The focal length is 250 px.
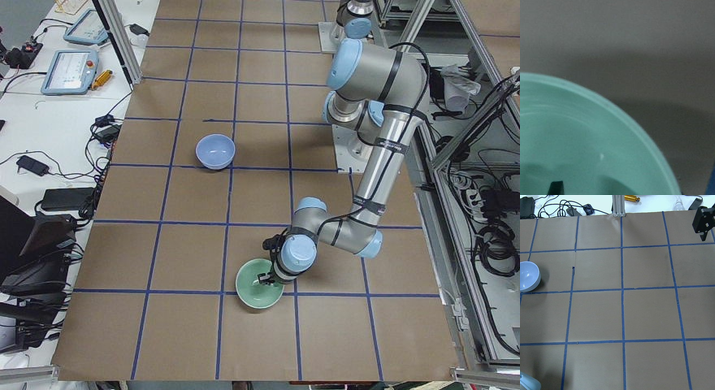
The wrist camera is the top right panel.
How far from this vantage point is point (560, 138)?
0.16 metres

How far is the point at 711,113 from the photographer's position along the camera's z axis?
17.1 cm

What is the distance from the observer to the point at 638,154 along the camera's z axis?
0.480 ft

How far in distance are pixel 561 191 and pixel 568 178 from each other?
0.03 m

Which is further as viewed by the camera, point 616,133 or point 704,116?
point 704,116

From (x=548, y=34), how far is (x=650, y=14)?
68 mm

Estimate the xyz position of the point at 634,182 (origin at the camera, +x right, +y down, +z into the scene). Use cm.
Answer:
(1.0, 5.1, 15.1)

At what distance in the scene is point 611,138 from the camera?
0.15 metres

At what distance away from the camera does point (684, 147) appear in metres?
0.17

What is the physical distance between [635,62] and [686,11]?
4.5 centimetres

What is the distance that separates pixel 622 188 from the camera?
15.9 centimetres

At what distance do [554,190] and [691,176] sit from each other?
0.09 m

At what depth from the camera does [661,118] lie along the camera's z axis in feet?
0.56

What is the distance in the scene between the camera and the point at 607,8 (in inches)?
6.55

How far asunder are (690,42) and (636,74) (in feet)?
0.13

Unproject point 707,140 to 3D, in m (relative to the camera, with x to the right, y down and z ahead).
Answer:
(0.059, 0.028, 0.173)

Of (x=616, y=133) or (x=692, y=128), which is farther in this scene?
(x=692, y=128)

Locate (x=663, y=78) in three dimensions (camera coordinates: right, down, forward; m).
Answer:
(0.030, -0.012, 0.170)

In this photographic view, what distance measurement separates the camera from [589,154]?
6.49 inches

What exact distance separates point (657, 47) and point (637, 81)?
25 millimetres

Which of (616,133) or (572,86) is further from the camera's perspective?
(572,86)
